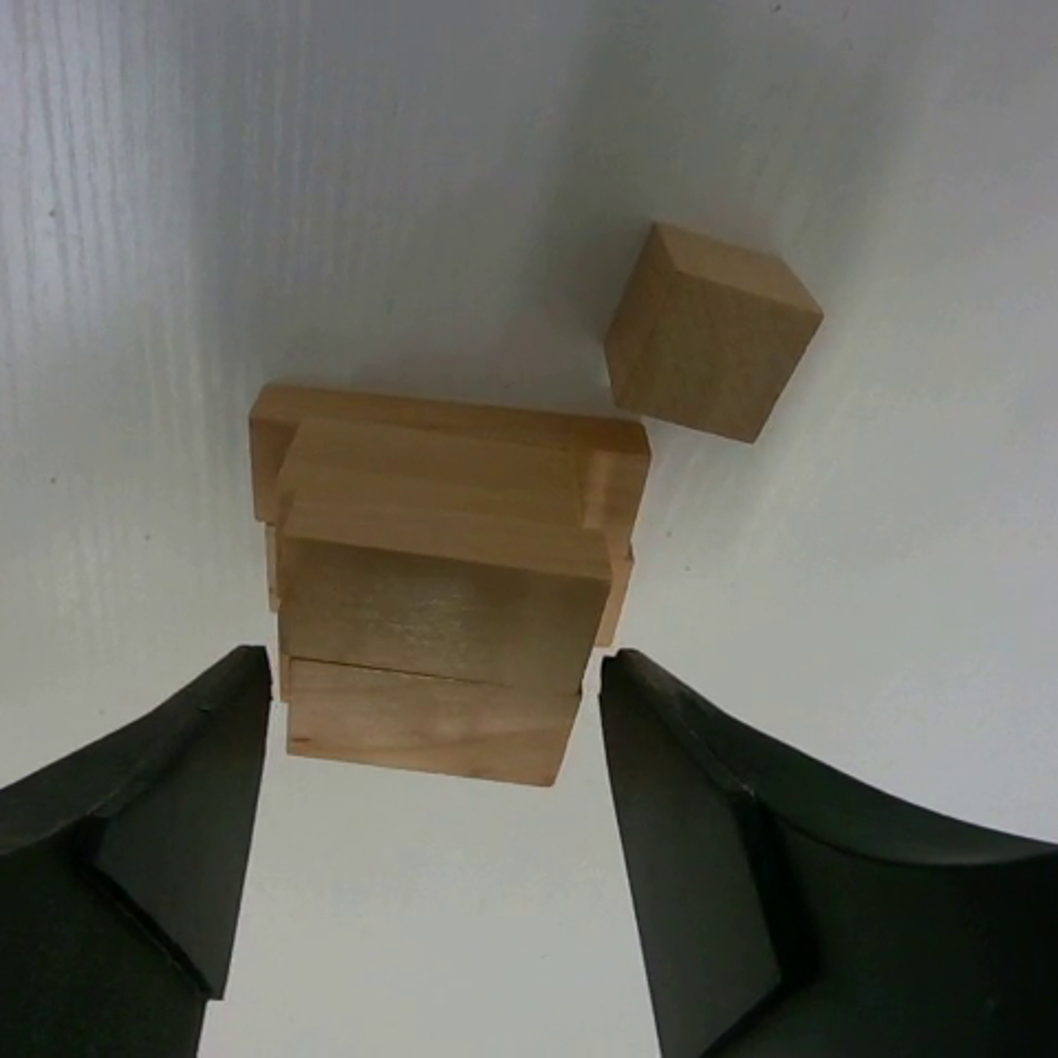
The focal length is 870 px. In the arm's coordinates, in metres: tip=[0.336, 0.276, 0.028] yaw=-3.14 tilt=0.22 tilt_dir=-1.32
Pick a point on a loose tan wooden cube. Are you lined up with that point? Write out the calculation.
Loose tan wooden cube: at (715, 333)
Spot straight below the gripper: (434, 665)
Error right in the image ~ 0.042 m
Error up in the image ~ 0.052 m
Image right, in the arm's axes = (cos(yaw), sin(yaw)) = (cos(-3.14), sin(-3.14)) = (-1.000, -0.002)
Image up, in the arm's axes = (-sin(yaw), cos(yaw)) = (0.002, -1.000)
Move = error right * image right + error up * image up = 0.042 * (-1.000, -0.002) + 0.052 * (0.002, -1.000) = (-0.042, -0.052) m
Goal = tip + move = (0.336, 0.276) + (-0.042, -0.052) = (0.294, 0.224) m
Length of the move = sqrt((-0.042)**2 + (-0.052)**2) = 0.067 m
Lined up (within 0.02 m)? 0.067 >= 0.02, so no
